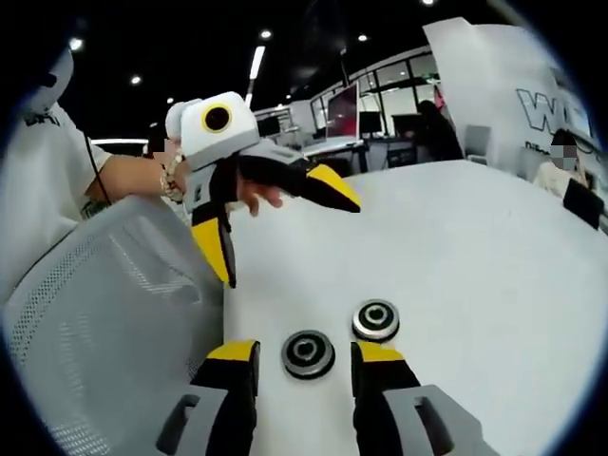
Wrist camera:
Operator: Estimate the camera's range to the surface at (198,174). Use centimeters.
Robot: 16.1 centimeters.
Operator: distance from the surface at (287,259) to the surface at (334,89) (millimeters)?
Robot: 5438 millimeters.
